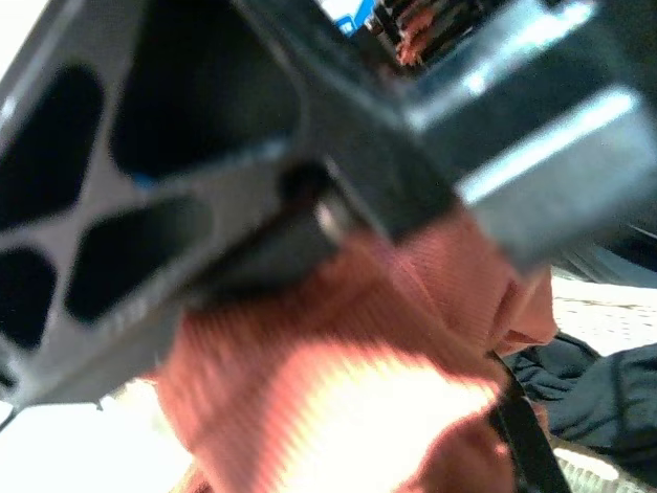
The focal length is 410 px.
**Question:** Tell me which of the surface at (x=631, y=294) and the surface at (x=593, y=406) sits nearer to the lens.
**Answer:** the surface at (x=593, y=406)

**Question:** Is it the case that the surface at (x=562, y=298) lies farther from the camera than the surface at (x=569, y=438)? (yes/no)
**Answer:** yes

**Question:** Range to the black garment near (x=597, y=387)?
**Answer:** 268 mm

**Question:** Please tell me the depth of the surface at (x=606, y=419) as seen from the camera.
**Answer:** 261 mm

